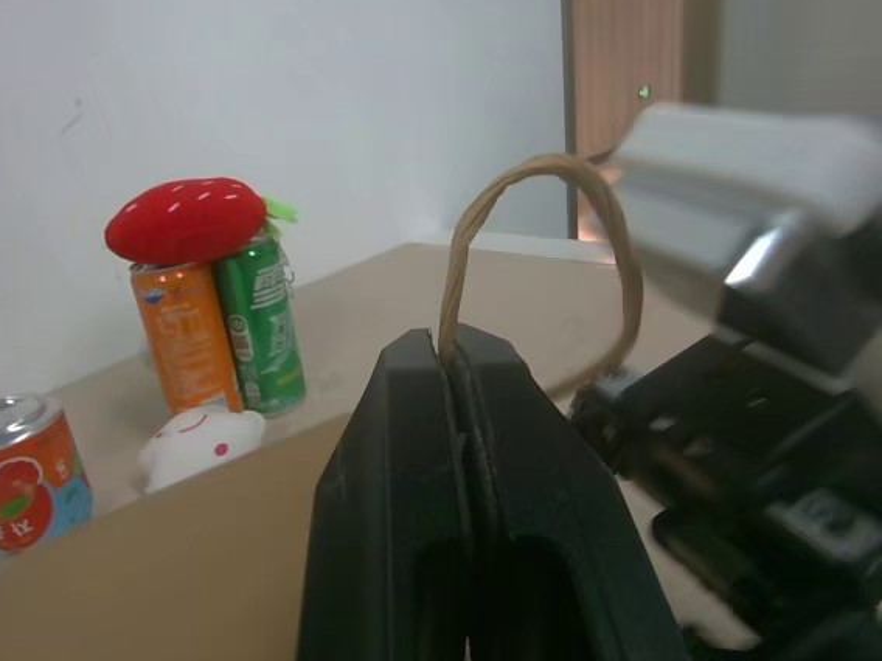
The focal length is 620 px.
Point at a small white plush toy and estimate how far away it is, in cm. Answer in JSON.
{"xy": [201, 438], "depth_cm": 40.9}
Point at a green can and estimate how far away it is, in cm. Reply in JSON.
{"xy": [252, 283], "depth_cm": 47.6}
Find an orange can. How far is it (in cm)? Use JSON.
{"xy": [176, 297], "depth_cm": 44.5}
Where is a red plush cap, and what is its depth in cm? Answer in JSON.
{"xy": [184, 221], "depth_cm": 43.0}
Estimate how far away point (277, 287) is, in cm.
49.0
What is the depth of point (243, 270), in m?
0.474
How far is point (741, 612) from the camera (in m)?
0.137
